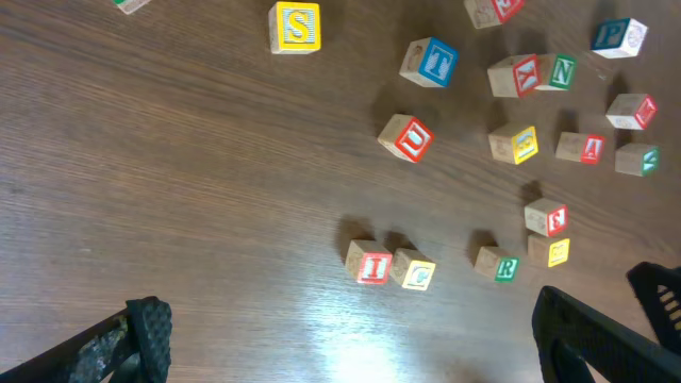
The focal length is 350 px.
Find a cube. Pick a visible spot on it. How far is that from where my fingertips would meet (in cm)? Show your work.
Where the fingertips would meet: pixel (337, 314), depth: about 9.5 cm
Cube: pixel (431, 57), depth: about 27.9 cm
Ahead = object depth - fingertip depth = 27.9 - 9.5 = 18.4 cm
Right of the fingertips: about 7.4 cm
Down from the fingertips: about -14.3 cm
Total distance = sqrt(ahead^2 + right^2 + down^2) = sqrt(18.4^2 + 7.4^2 + (-14.3)^2) = 24.5 cm
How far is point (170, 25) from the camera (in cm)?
23.6
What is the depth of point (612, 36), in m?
0.362
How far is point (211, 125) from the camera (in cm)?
26.2
